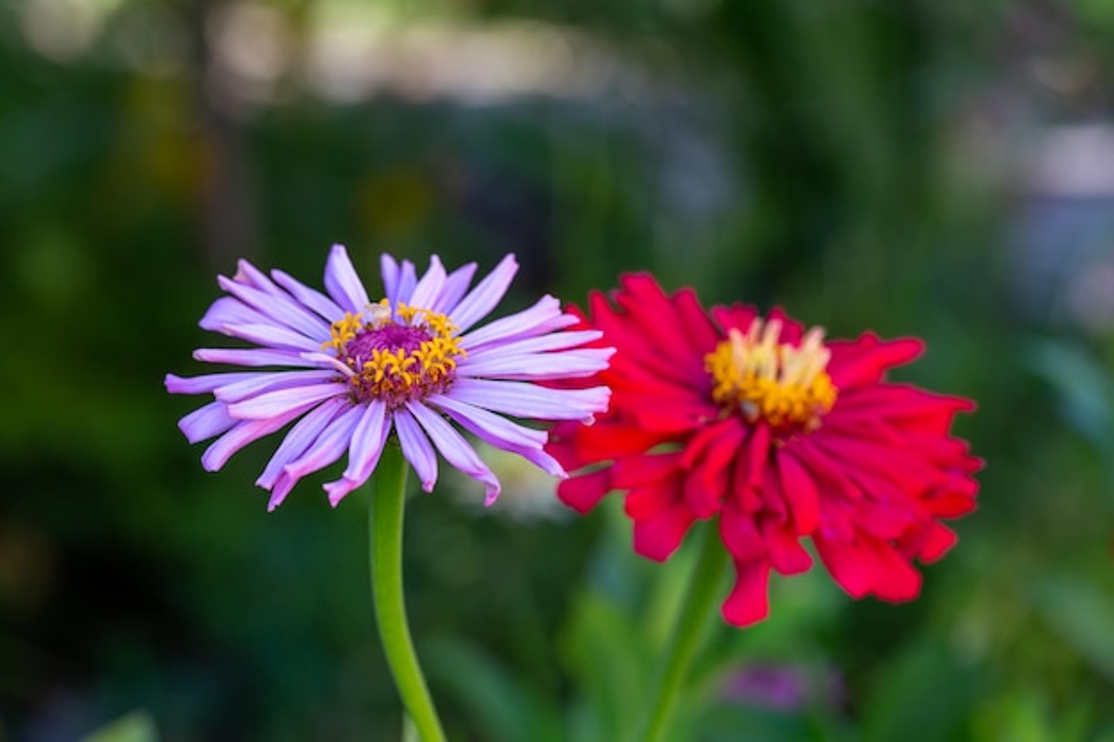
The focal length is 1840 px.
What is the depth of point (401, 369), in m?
0.24
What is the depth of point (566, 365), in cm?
24.3
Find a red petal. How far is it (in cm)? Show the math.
Position in the image: (869, 358)
Edge pixels: (828, 371), (922, 344)
Size in the image = √((922 − 828)² + (371 − 344)²) = 98 px
Real size ≈ 1.6 cm
Distance = focal length × real size / size in the image = 1840 × 1.6 / 98 = 30.0 cm
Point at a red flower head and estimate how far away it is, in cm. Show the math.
Position in the image: (767, 445)
Edge pixels: (597, 381), (963, 513)
Size in the image = √((963 − 597)² + (513 − 381)²) = 389 px
Real size ≈ 5.7 cm
Distance = focal length × real size / size in the image = 1840 × 5.7 / 389 = 27.0 cm
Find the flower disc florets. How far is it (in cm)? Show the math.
Position in the image: (395, 353)
Edge pixels: (322, 346), (463, 356)
Size in the image = √((463 − 322)² + (356 − 346)²) = 141 px
Real size ≈ 1.9 cm
Distance = focal length × real size / size in the image = 1840 × 1.9 / 141 = 24.8 cm
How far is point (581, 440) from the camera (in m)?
0.26
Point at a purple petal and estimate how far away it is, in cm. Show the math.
Position in the image: (532, 399)
Edge pixels: (451, 392), (605, 406)
Size in the image = √((605 − 451)² + (406 − 392)²) = 155 px
Real size ≈ 2.0 cm
Distance = focal length × real size / size in the image = 1840 × 2.0 / 155 = 23.7 cm
